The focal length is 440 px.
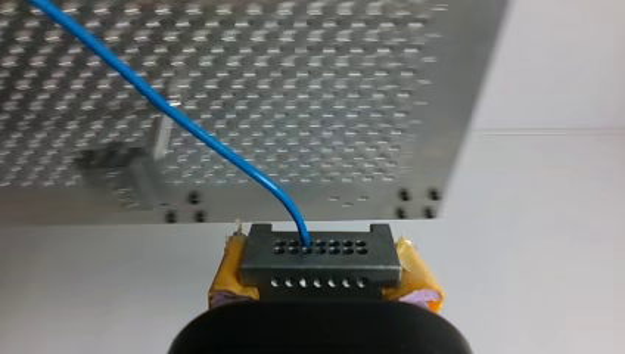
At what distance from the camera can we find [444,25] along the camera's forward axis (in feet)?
1.038

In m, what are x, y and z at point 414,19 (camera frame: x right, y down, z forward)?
(0.071, -0.119, 0.312)

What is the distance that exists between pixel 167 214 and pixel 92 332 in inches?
9.15

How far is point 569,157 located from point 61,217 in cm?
85.0

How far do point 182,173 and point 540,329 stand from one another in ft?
1.778

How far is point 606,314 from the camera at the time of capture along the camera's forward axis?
655 millimetres

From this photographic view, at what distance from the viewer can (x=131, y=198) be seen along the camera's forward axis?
0.443 metres

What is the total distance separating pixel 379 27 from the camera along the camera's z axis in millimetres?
315

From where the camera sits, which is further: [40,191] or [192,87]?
[40,191]

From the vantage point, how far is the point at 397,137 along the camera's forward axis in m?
0.395

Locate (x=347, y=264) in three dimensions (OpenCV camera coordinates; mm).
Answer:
(8, 19, 112)

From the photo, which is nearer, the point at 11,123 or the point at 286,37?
the point at 286,37

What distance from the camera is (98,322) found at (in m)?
0.577

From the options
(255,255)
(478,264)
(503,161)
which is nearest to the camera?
(255,255)

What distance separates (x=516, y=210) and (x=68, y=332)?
70.2 cm

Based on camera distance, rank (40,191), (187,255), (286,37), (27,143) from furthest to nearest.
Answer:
1. (187,255)
2. (40,191)
3. (27,143)
4. (286,37)

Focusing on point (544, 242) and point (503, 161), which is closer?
point (544, 242)

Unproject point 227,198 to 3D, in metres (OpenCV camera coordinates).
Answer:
(-0.088, 0.009, 0.448)

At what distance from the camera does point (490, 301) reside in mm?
653

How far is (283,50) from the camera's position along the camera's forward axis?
0.326 m

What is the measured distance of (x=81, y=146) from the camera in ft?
1.275

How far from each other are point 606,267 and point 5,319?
2.866ft

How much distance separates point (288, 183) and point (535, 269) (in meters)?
0.470
